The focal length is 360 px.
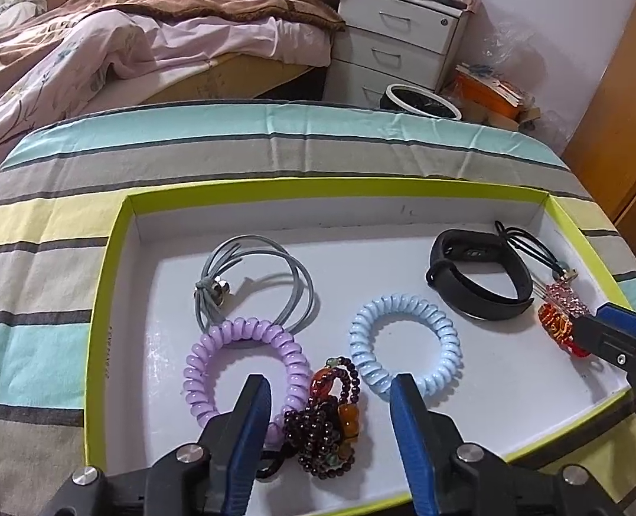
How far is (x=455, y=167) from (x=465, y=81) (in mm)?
1171

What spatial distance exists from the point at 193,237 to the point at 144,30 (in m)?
0.700

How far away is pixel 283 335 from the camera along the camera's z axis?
0.148 meters

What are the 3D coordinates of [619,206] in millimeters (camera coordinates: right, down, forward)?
(779, -156, 700)

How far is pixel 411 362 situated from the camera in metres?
0.157

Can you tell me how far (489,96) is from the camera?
3.889ft

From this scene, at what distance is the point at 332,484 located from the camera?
0.117m

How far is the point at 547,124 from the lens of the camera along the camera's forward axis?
130.4cm

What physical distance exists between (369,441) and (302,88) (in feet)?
4.088

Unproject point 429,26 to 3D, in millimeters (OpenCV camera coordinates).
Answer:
(336, -739, 934)

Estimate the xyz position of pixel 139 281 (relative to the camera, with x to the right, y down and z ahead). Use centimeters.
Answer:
(-8.9, 1.0, 16.6)

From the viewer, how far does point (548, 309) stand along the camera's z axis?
184 millimetres

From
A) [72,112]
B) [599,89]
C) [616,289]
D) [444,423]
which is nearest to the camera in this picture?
[444,423]

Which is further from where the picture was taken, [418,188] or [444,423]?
[418,188]

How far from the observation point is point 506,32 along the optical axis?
1134 mm

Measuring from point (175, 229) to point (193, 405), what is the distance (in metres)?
0.096

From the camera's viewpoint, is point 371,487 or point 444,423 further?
point 371,487

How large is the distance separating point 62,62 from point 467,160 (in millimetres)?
601

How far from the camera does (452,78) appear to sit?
3.980 ft

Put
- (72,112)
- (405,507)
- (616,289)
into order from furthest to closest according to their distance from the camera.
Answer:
(72,112), (616,289), (405,507)

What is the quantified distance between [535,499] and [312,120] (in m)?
0.298

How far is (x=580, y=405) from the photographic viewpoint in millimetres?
150

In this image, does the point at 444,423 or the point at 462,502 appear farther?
the point at 444,423
